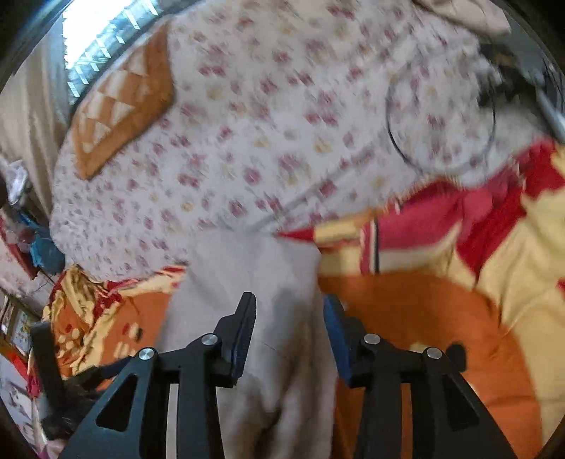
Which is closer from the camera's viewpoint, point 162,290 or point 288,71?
point 288,71

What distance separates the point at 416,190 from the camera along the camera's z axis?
0.914 ft

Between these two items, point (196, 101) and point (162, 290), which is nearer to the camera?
point (196, 101)

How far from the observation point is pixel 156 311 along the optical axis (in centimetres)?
34.1

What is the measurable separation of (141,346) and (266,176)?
36.4 cm

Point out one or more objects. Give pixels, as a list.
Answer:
- orange checked cushion [120, 102]

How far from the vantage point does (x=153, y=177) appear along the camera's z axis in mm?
376

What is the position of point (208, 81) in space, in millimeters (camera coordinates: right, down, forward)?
(-135, -278, 289)

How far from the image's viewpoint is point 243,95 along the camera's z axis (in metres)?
0.31

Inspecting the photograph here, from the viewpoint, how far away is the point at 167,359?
6.2cm

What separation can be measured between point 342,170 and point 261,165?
12.5cm

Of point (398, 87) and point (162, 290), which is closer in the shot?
point (398, 87)

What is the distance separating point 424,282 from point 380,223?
0.10 metres

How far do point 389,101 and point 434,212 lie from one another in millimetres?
185

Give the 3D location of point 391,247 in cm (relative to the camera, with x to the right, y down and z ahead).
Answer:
(13.3, 0.9, 25.0)

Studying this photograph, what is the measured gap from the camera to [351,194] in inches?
12.50

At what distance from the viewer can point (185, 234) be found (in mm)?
382

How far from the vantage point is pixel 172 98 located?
0.30 meters
